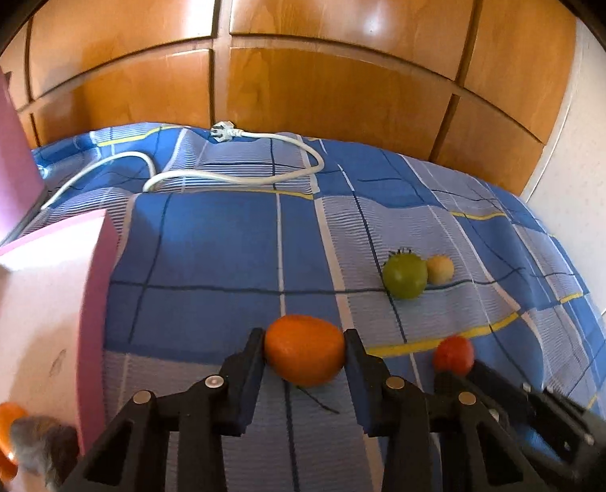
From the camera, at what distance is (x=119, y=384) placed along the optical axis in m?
0.091

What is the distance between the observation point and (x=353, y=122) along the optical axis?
355 millimetres

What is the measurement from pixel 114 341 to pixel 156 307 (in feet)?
0.122

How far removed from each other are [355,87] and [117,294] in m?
0.387

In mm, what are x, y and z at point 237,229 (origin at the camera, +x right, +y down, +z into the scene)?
(-50, -13, 186)

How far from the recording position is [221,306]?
141 mm

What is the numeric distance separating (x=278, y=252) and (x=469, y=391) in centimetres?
15.4

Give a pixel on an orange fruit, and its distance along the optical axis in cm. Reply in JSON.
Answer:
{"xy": [304, 355], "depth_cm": 9.6}

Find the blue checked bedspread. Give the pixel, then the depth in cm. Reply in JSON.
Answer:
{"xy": [209, 252], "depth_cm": 16.8}

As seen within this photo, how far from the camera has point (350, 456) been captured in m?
0.086

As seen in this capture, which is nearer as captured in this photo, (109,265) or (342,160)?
(109,265)

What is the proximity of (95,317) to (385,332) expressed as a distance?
180mm

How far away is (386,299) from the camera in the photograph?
0.165 meters

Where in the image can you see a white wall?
(586, 192)

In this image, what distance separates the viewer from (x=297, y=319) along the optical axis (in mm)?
109

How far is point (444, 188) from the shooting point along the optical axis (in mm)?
317

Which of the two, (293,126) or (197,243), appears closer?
(197,243)

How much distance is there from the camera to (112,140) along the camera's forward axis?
270 mm

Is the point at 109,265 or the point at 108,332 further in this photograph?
the point at 109,265

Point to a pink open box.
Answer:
(37,312)

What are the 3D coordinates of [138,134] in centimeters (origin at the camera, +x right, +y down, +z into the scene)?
(-24.4, -17.5, 28.4)
